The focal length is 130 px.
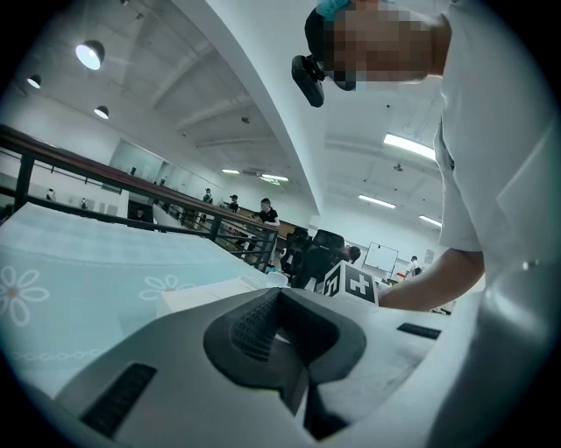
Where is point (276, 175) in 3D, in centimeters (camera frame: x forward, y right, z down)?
(593.5, -18.0, -222.7)

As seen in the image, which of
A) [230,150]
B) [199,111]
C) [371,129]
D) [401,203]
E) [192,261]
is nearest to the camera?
[192,261]

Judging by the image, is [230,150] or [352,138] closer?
[352,138]

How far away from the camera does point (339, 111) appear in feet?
7.05

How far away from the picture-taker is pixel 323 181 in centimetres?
437.2

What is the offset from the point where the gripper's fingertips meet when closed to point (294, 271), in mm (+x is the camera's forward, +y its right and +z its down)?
(2117, 246, 796)

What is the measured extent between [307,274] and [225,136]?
5311 mm

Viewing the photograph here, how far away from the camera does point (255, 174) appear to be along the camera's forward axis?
18.827 ft

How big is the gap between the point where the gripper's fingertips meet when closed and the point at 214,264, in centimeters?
55.4

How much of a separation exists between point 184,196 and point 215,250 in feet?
1.46

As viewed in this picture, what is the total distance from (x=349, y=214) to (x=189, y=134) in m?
7.76

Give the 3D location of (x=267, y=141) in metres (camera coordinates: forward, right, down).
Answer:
(3.827, -0.403, -2.627)

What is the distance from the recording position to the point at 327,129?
274.8 centimetres

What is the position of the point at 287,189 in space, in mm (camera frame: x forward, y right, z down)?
(5899, 301, -1542)

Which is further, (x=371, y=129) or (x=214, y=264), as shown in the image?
(x=371, y=129)

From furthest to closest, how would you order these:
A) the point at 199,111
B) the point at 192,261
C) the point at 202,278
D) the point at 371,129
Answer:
the point at 199,111 > the point at 371,129 > the point at 192,261 > the point at 202,278

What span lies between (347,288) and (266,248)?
2.26 meters

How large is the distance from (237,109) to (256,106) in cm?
67.7

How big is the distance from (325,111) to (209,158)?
6.39 meters

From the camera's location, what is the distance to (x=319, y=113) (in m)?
2.17

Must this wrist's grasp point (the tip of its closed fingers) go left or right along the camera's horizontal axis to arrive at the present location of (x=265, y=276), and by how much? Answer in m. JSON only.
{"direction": "left", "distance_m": 0.088}

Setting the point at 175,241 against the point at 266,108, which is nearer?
the point at 175,241

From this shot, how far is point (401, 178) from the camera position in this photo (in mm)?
2953

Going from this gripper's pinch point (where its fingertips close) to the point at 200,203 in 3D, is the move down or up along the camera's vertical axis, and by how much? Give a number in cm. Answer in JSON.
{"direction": "up", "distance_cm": 20.2}

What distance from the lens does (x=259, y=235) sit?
2519mm

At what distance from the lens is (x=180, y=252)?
19.63 inches

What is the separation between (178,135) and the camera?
448.3 centimetres
